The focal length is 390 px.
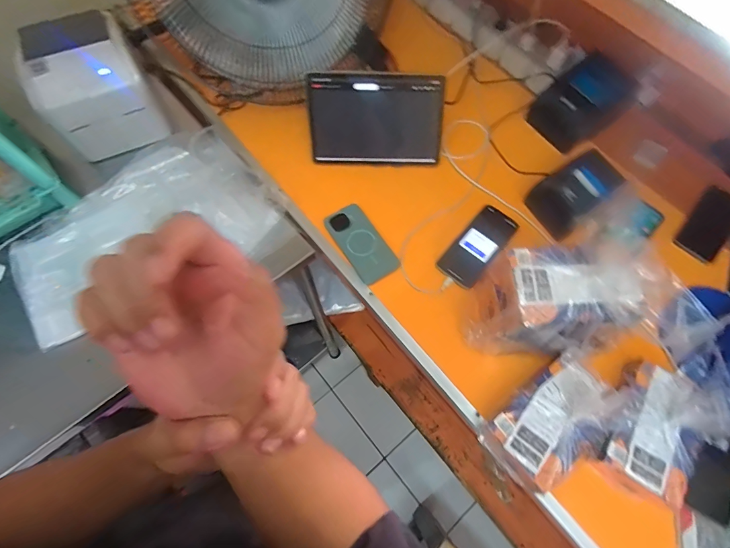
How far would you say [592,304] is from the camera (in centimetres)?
48.1

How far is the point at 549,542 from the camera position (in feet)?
3.12

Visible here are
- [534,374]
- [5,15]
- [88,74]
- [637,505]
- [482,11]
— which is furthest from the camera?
[5,15]

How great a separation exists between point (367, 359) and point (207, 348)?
1.05 m

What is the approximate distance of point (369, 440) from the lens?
1.31m

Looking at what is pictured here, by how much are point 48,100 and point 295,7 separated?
49.1 centimetres

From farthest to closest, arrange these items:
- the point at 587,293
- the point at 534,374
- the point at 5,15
1. the point at 5,15
2. the point at 534,374
3. the point at 587,293

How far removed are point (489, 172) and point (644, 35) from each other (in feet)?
1.20

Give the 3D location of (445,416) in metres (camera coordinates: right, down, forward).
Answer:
(0.240, 0.418, 1.112)

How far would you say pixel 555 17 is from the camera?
728 millimetres

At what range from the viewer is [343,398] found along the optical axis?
1.37 m

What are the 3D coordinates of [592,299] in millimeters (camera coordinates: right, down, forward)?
(302, 35, 489)

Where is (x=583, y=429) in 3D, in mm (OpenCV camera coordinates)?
(301, 213, 506)

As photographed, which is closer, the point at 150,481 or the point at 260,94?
the point at 150,481

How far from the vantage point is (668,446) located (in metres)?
0.50

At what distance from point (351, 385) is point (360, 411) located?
0.10 metres

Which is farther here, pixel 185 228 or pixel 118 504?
pixel 118 504

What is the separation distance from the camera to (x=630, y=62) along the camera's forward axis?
27.81 inches

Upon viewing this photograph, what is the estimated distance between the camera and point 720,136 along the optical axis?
684 millimetres

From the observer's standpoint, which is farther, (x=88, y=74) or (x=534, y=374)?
(x=88, y=74)

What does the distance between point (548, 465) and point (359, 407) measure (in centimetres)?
92.1

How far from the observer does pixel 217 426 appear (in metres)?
0.23

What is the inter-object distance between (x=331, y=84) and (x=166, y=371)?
62.3 cm
